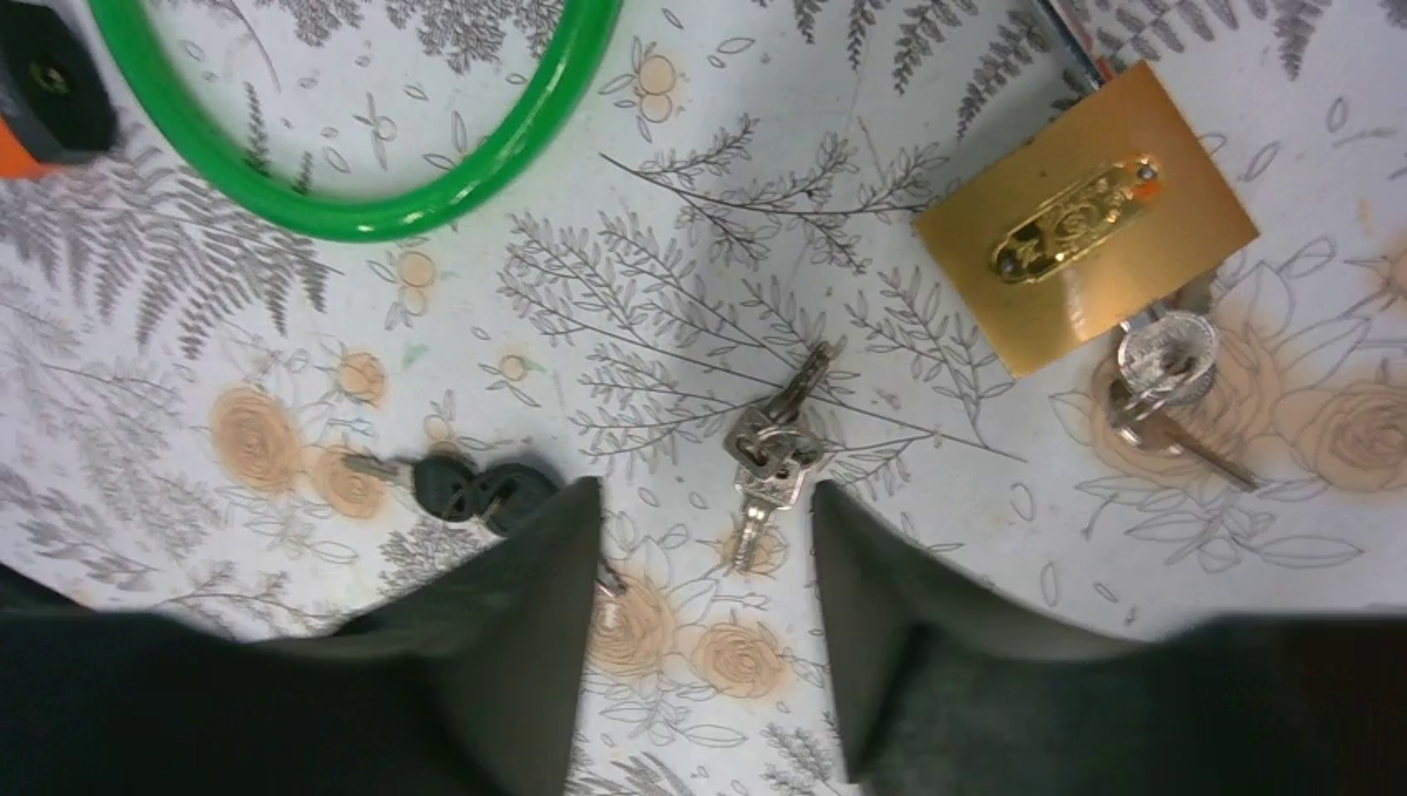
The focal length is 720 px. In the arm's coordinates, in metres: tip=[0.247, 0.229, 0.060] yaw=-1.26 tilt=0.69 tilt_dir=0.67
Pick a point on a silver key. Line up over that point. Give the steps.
Silver key: at (769, 493)
Where the gripper would land: (763, 426)
Offset right in the picture ≈ 0.002 m
Offset up in the picture ≈ -0.021 m
Picture right, in the arm's axes = (cos(yaw), sin(yaw)) = (cos(-1.26), sin(-1.26)) = (0.306, -0.952)
Picture up, in the arm's axes = (-sin(yaw), cos(yaw)) = (0.952, 0.306)
Move = offset right * picture right + offset up * picture up = 0.002 * (0.306, -0.952) + (-0.021) * (0.952, 0.306) = (-0.019, -0.008) m
Target = tip + move = (0.247, 0.229) + (-0.019, -0.008) = (0.228, 0.221) m
Length of the move = sqrt((-0.019)^2 + (-0.008)^2) = 0.021 m
Lined up before moving (within 0.02 m)? 0.021 >= 0.02, so no
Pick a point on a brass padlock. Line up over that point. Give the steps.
Brass padlock: at (1100, 216)
Where the gripper would land: (763, 426)
Offset right in the picture ≈ 0.077 m
Offset up in the picture ≈ 0.055 m
Picture right, in the arm's axes = (cos(yaw), sin(yaw)) = (cos(-1.26), sin(-1.26)) = (0.306, -0.952)
Picture up, in the arm's axes = (-sin(yaw), cos(yaw)) = (0.952, 0.306)
Move = offset right * picture right + offset up * picture up = 0.077 * (0.306, -0.952) + 0.055 * (0.952, 0.306) = (0.076, -0.056) m
Target = tip + move = (0.247, 0.229) + (0.076, -0.056) = (0.323, 0.173) m
Length of the move = sqrt(0.076^2 + (-0.056)^2) = 0.094 m
Lined up before moving (within 0.02 m)? 0.094 >= 0.02, so no
